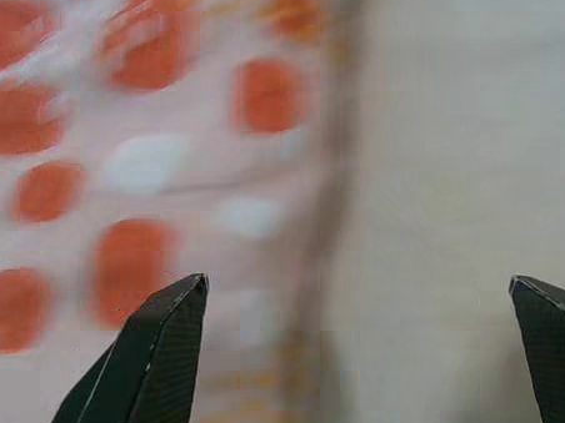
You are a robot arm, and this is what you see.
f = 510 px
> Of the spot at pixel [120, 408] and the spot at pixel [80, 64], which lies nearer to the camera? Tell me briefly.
It looks like the spot at pixel [120, 408] is nearer.
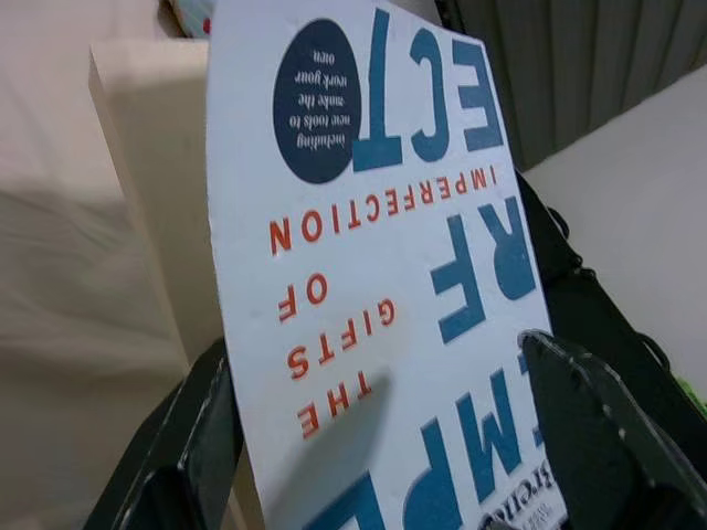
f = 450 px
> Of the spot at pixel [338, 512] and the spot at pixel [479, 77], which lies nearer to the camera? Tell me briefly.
It looks like the spot at pixel [338, 512] is nearer.
